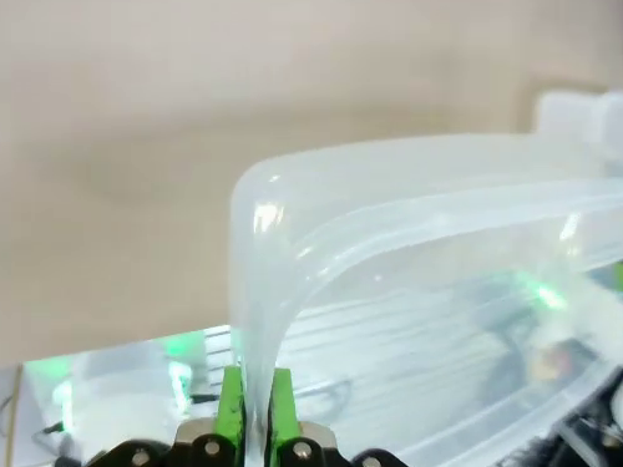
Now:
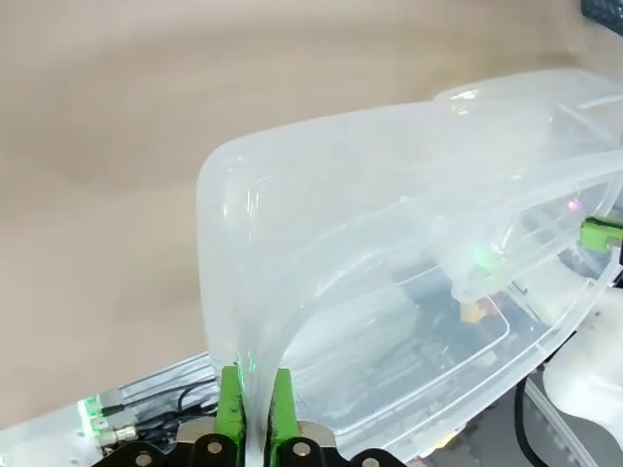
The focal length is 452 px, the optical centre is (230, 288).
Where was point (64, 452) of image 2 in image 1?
[154, 414]
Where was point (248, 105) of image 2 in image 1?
[421, 54]
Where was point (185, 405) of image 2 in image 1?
hidden
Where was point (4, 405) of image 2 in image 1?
[133, 304]
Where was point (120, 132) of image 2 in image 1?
[339, 39]
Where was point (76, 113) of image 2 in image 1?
[314, 12]
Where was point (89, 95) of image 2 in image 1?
[325, 3]
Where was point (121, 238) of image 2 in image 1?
[316, 132]
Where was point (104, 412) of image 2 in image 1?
[191, 398]
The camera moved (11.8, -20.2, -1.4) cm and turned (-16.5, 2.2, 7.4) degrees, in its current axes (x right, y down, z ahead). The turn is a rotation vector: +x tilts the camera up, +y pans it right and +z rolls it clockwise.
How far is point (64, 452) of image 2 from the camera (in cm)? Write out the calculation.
Same point in image 1: (154, 414)
Lens distortion: too large to triangulate
Depth by eye: about 52.7 cm
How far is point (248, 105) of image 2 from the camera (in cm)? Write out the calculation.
Same point in image 1: (421, 54)
Lens distortion: too large to triangulate
Depth by eye: about 29.5 cm
